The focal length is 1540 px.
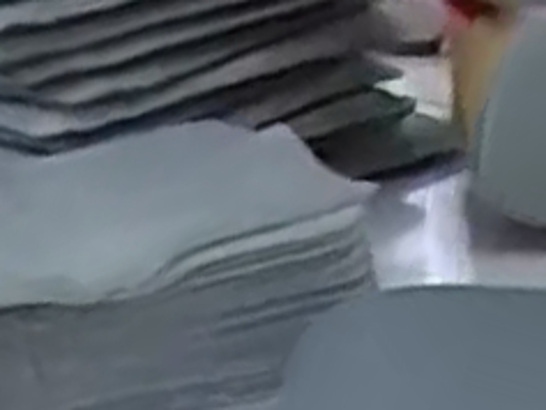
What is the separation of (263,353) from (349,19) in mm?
278

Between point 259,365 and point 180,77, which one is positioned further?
point 180,77

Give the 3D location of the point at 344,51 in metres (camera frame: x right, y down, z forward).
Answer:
(0.037, -0.078, 0.792)

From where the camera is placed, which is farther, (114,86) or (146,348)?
(114,86)

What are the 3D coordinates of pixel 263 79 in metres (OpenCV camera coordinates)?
(-0.004, -0.061, 0.747)

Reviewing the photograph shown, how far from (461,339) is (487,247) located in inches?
6.47

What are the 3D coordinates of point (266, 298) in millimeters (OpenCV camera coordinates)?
(-2, 34, 552)

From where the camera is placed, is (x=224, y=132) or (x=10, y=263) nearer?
(x=10, y=263)

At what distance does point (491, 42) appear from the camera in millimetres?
653

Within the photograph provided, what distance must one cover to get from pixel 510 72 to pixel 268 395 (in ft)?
0.647

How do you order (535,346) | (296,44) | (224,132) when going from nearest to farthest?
(535,346)
(224,132)
(296,44)

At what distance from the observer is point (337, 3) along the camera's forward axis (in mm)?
779

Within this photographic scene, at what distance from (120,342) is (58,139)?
196 mm

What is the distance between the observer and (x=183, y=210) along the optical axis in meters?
0.574

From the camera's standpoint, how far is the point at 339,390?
561mm

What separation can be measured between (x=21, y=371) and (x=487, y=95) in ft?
0.863

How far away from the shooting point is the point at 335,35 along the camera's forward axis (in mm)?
787

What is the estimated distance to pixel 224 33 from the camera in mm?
764

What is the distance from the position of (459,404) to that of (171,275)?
113mm

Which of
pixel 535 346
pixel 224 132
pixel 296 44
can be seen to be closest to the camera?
pixel 535 346

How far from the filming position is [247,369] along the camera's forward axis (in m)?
0.550

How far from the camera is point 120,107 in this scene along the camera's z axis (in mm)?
715

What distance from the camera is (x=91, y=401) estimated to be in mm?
532
